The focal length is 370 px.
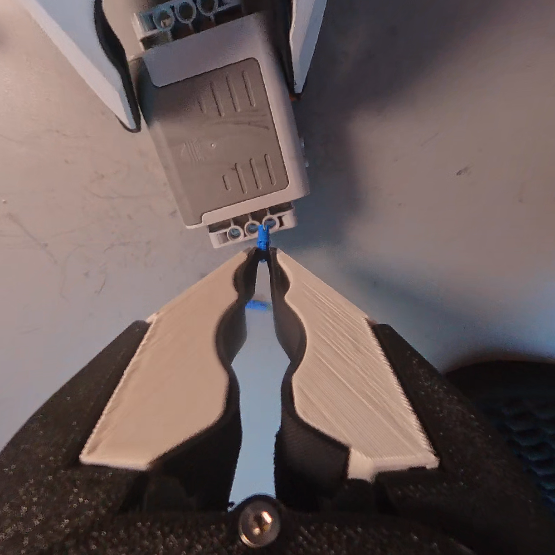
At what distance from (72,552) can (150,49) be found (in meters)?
0.144

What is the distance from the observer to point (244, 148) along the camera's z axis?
14.1 centimetres

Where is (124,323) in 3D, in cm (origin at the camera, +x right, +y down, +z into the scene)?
(-8.8, 2.7, 20.2)

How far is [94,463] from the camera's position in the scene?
0.061 m

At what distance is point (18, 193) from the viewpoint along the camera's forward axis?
174 mm

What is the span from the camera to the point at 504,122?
17.5cm

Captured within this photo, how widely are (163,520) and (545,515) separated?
59 millimetres

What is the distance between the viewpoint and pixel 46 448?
0.063 meters

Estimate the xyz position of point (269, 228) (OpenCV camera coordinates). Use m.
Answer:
(-0.004, -0.020, 0.157)

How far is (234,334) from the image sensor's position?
4.02 inches

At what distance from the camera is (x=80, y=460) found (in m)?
0.061

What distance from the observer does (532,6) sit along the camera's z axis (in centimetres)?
15.9

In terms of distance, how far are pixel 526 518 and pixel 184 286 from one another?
0.170m

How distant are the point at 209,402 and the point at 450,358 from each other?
7.52 inches

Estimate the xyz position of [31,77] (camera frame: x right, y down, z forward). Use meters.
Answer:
(-0.106, -0.085, 0.157)

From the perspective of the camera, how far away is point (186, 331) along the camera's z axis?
3.62 inches
